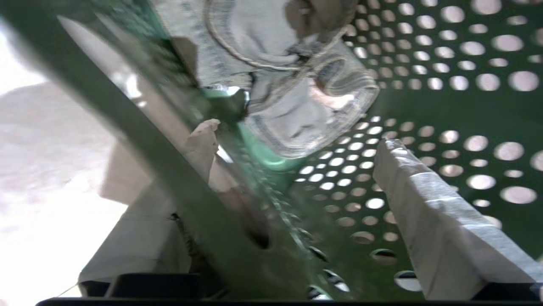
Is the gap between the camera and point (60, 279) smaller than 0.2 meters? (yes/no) No.
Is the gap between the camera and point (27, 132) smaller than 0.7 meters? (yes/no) Yes.
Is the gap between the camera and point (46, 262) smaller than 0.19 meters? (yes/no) No.
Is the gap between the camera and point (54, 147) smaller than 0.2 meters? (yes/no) No.
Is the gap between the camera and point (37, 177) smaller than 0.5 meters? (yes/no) Yes.
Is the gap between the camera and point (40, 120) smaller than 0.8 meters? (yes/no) Yes.
